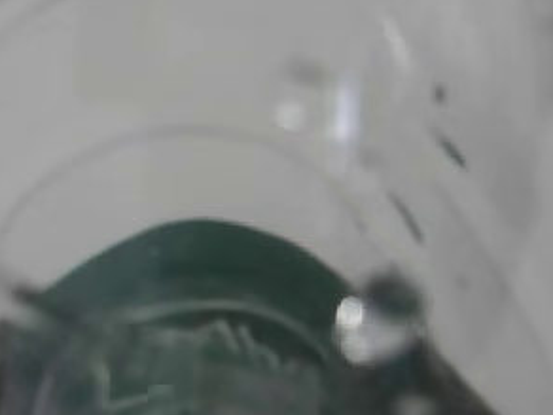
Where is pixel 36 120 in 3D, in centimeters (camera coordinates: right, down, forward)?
(-6.9, -2.5, 26.4)

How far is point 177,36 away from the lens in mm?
305

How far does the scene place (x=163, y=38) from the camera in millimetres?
303

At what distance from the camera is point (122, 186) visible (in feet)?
0.818

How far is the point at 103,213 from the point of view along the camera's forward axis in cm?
24.1

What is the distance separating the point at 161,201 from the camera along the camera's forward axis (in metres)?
0.247

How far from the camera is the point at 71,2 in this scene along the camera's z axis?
0.313 m

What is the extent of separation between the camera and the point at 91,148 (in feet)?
0.849

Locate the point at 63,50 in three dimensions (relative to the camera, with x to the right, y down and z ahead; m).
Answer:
(-0.068, -0.050, 0.291)

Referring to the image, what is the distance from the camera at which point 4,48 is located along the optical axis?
0.288 m
